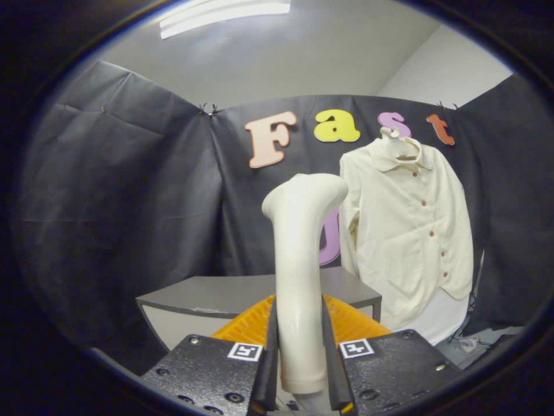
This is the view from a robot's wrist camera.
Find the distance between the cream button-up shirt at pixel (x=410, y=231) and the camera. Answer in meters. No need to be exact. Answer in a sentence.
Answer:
From the viewpoint of this photo, the cream button-up shirt at pixel (x=410, y=231) is 0.40 meters away.
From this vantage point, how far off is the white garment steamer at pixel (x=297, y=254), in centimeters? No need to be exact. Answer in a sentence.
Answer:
The range from the camera to the white garment steamer at pixel (x=297, y=254) is 13 centimeters.
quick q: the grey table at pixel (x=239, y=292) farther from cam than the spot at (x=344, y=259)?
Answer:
No
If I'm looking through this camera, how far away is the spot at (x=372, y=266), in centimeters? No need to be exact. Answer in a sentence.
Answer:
The range from the camera to the spot at (x=372, y=266) is 39 centimeters.
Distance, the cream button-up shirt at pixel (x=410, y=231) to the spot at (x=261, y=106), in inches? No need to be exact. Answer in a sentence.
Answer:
As the crow flies, the cream button-up shirt at pixel (x=410, y=231) to the spot at (x=261, y=106) is 42 inches.
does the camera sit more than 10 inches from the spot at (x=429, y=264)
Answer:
Yes
